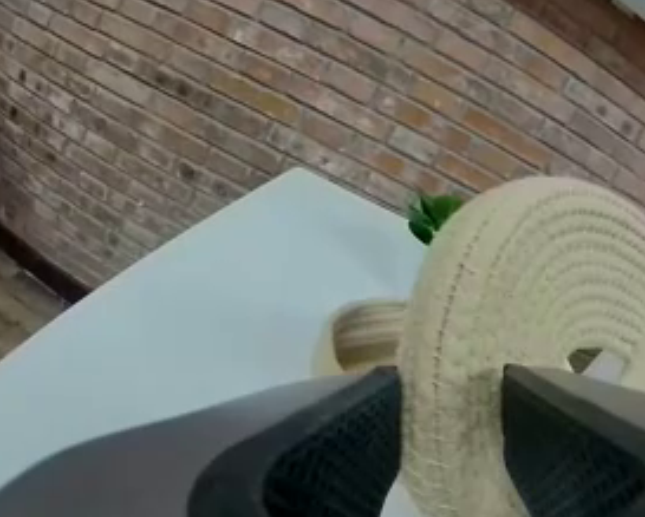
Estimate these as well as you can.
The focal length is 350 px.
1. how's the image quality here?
a bit soft and low-res
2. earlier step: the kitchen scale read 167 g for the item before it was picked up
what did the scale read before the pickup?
the scale read 167 g.
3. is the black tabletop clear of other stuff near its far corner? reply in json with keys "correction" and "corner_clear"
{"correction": "the tabletop is white, not black", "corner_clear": true}
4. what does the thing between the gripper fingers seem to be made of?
it looks like coiled, stitched rope or woven fiber.
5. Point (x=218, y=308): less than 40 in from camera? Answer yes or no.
yes
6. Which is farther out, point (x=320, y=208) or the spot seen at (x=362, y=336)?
point (x=320, y=208)
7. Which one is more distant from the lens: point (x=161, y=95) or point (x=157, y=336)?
point (x=161, y=95)
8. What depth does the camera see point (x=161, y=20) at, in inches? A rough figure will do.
around 30 in
